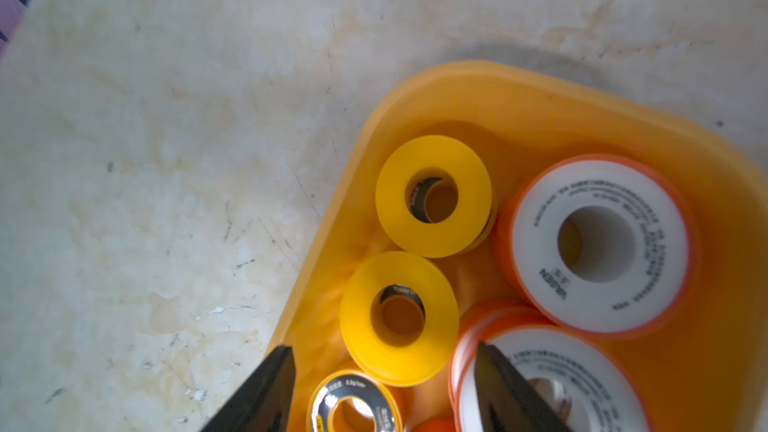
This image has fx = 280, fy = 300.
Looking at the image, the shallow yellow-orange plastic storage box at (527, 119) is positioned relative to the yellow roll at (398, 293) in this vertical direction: up.
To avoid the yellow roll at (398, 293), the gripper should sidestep left.
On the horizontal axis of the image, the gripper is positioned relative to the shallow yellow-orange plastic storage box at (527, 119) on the left.
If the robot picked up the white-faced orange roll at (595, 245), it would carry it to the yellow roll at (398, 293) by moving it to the left in the frame.
